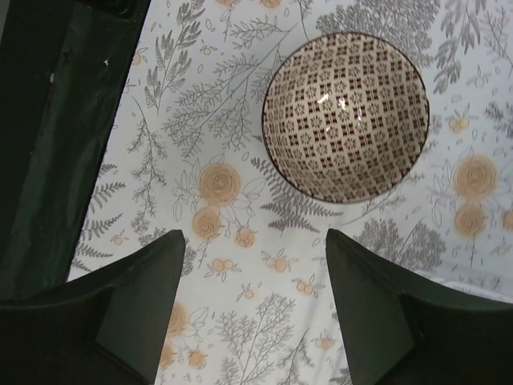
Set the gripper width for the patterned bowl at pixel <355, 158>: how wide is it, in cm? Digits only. 11.3
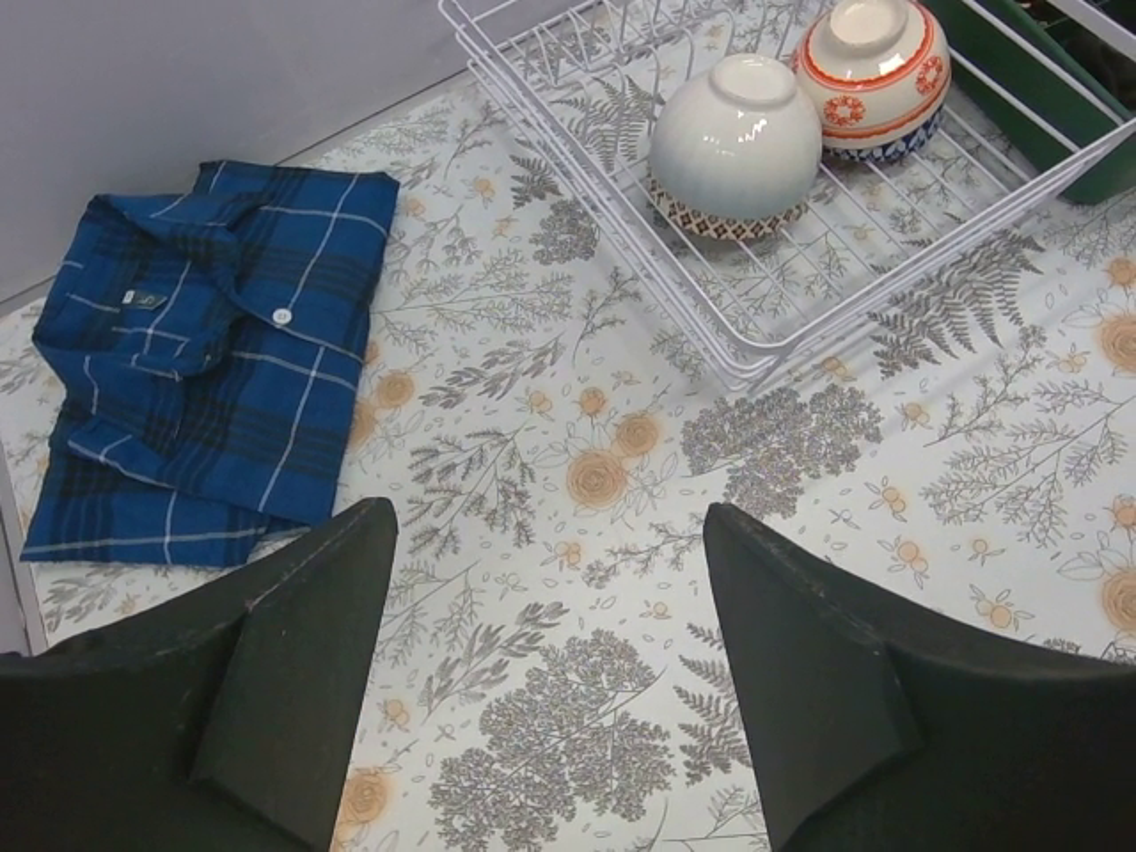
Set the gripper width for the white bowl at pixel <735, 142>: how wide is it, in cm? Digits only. 10.7
